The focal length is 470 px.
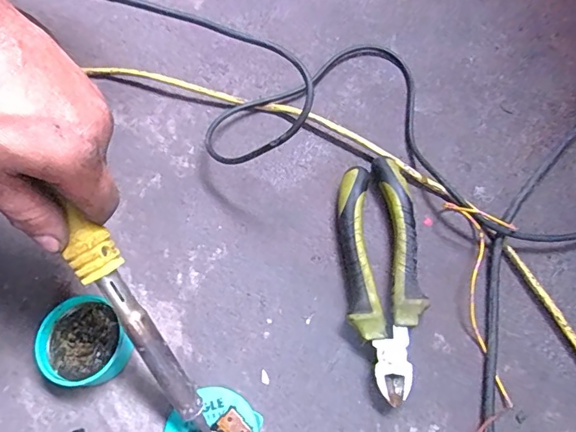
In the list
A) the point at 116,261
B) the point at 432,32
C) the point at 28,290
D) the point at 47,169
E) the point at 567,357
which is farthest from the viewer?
the point at 432,32

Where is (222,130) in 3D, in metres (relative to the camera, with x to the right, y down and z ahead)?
(-0.058, -0.075, 0.411)

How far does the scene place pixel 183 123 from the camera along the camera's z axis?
42.0 cm

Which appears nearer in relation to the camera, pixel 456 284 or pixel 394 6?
pixel 456 284

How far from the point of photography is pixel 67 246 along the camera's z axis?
262mm

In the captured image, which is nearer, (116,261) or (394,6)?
(116,261)

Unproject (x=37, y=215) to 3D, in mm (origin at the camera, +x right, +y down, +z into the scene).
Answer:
(-129, 0, 241)

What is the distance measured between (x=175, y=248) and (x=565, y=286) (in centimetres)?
30.1

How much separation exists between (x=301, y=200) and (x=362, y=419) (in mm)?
170

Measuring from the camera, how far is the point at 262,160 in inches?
15.78

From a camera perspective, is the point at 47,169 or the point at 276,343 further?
the point at 276,343

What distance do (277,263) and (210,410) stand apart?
0.116 metres

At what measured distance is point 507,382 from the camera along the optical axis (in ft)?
1.070

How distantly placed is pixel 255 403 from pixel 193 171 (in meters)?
0.193

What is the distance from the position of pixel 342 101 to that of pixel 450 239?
15.5 centimetres

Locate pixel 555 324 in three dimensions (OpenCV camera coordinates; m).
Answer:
(0.194, 0.079, 0.339)

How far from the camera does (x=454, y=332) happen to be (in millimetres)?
341

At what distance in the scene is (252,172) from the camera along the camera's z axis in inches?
15.58

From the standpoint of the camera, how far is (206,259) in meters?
0.371

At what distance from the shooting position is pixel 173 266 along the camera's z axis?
36.8 cm

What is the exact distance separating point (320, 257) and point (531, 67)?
272 millimetres

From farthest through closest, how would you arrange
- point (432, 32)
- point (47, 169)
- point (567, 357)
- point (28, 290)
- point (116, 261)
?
point (432, 32) > point (28, 290) > point (567, 357) > point (116, 261) > point (47, 169)

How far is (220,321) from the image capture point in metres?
0.352
